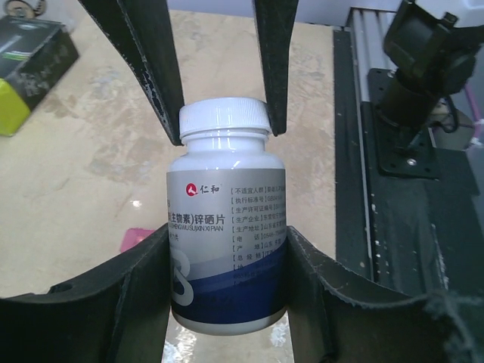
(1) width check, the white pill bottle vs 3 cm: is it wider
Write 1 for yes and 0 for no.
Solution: 1
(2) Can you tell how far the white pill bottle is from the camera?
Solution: The depth is 10.5 cm.
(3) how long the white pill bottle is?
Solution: 8.7 cm.
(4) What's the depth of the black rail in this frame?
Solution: That's 31.1 cm.
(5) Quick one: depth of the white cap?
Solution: 10.9 cm or so.
